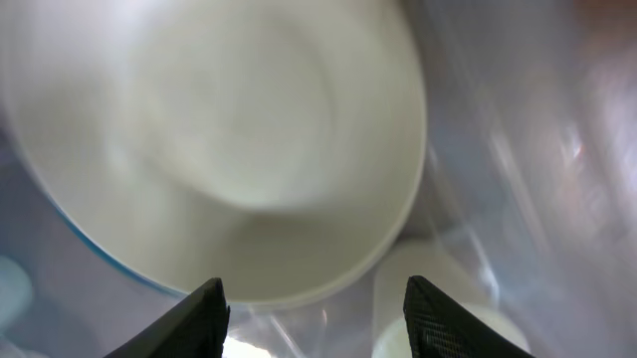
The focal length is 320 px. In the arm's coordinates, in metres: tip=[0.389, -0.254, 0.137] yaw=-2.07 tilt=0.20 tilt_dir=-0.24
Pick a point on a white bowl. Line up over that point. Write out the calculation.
White bowl: at (217, 117)
Going straight down, the gripper lands at: (328, 184)
Offset right in the image ~ -0.073 m
Offset up in the image ~ 0.042 m
Image right, in the arm's axes = (cos(yaw), sin(yaw)) = (cos(-2.07), sin(-2.07)) = (-0.479, -0.878)
Image up, in the arm's axes = (-sin(yaw), cos(yaw)) = (0.878, -0.479)
Move = offset right * image right + offset up * image up = -0.073 * (-0.479, -0.878) + 0.042 * (0.878, -0.479) = (0.072, 0.044) m
Target = tip + move = (0.389, -0.254) + (0.072, 0.044) = (0.461, -0.210) m
Length of the move = sqrt(0.072**2 + 0.044**2) = 0.084 m
Already lined up (within 0.02 m)? 0.084 >= 0.02, so no
